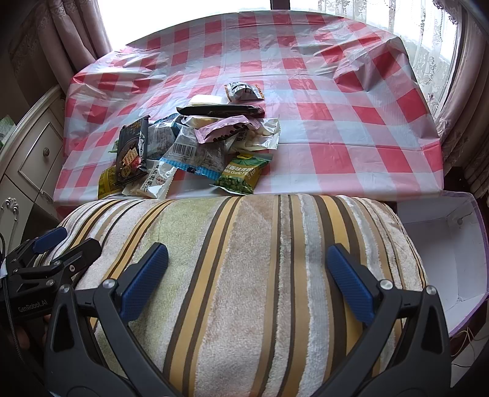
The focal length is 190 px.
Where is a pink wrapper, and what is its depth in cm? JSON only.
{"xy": [228, 127], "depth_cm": 22.5}
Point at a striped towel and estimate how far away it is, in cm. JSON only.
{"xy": [247, 313], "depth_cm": 8.0}
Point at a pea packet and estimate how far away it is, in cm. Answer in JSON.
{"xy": [240, 175], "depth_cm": 20.7}
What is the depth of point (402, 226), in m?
0.14
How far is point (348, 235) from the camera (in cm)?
11.5
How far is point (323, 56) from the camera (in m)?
0.37
